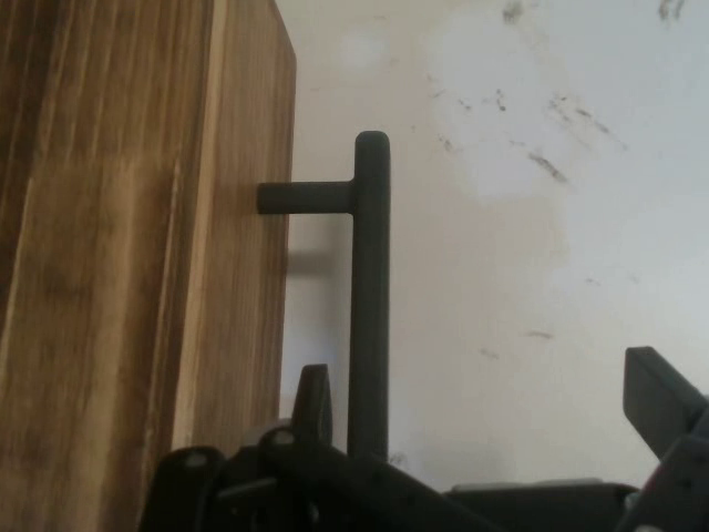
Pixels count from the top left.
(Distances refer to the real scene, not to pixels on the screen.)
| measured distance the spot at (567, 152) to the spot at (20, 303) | 26 cm. |
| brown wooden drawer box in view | Yes. |
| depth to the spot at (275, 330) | 31 cm. |
